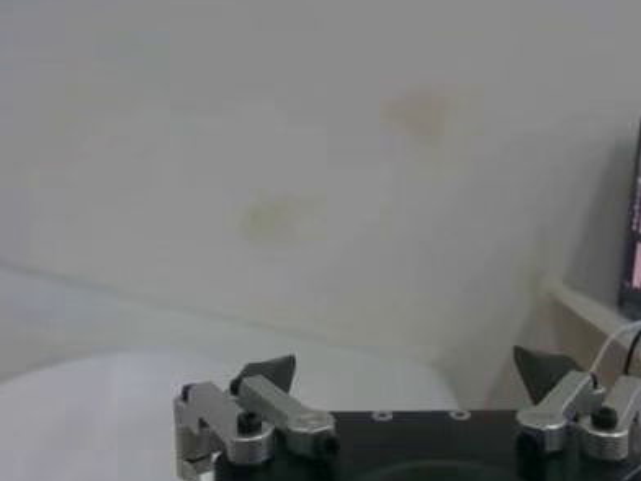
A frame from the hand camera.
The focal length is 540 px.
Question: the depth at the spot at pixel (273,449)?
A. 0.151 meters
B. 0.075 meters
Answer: A

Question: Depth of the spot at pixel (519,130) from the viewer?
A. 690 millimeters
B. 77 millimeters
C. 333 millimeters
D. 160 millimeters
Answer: A

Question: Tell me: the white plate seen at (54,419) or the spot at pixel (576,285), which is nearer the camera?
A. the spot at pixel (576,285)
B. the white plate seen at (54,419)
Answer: B

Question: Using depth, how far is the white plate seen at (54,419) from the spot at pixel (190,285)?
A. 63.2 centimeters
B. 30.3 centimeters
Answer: B

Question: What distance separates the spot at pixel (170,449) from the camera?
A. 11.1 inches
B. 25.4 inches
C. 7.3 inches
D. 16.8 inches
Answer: D

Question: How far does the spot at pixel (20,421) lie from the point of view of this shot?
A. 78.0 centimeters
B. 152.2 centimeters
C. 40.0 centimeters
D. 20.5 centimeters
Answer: C

